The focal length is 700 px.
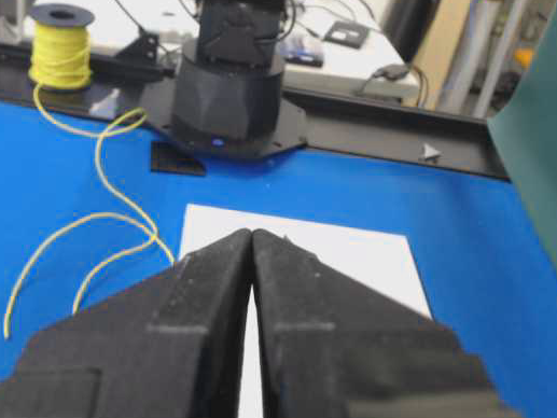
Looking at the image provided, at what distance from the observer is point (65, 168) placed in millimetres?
710

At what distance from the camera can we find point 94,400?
7.1 cm

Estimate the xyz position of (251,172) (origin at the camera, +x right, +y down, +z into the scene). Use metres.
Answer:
(-0.030, -0.040, 0.776)

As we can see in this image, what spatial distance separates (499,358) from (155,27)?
2.664 feet

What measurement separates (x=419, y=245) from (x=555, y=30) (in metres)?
0.252

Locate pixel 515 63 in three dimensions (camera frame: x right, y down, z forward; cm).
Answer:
(105.5, -65.0, 315.9)

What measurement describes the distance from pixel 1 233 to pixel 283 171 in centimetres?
31.8

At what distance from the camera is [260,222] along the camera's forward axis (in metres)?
0.688

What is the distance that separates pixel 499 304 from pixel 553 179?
13.8 centimetres

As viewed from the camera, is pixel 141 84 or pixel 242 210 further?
pixel 141 84

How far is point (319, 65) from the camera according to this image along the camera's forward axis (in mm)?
1138

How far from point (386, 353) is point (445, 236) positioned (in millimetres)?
676

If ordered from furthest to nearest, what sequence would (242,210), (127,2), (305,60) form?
(127,2), (305,60), (242,210)

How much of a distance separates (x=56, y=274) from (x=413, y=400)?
20.95 inches

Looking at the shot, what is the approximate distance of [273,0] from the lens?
0.678 metres

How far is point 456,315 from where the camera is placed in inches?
24.33

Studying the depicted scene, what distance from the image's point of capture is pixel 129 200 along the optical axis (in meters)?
0.674

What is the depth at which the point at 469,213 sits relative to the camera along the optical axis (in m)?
0.789

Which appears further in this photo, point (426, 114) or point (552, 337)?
point (426, 114)

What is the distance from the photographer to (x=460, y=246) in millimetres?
724

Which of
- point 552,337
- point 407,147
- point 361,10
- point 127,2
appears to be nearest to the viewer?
point 552,337

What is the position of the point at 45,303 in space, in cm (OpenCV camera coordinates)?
(-18.0, 7.3, 53.4)

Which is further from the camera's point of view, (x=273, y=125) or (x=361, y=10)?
(x=361, y=10)
